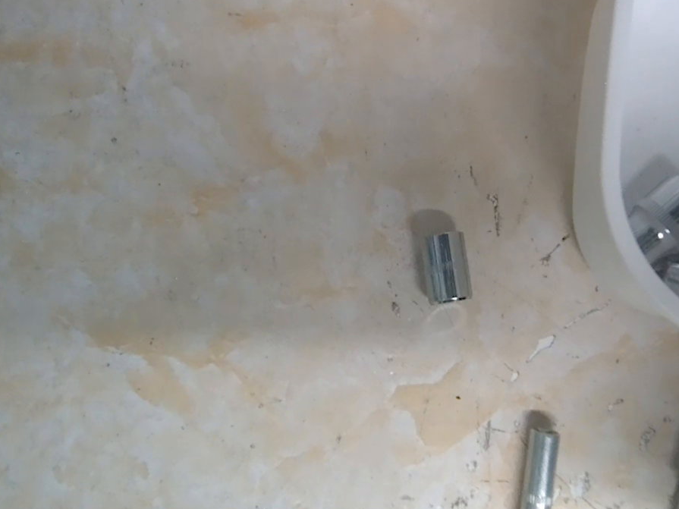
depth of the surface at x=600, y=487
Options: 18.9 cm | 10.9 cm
18.9 cm
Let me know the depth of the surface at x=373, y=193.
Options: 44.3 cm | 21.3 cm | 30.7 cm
21.3 cm
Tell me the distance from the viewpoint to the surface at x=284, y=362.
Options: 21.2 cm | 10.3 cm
21.2 cm
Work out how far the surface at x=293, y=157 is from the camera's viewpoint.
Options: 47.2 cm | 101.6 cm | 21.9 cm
21.9 cm
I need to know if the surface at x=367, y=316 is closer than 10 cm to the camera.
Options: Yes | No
No
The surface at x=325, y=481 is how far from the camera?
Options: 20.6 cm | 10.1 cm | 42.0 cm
20.6 cm
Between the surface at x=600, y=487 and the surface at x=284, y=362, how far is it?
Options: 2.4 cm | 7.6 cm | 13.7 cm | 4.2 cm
13.7 cm
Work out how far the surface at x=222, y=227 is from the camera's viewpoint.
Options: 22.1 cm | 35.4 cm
22.1 cm
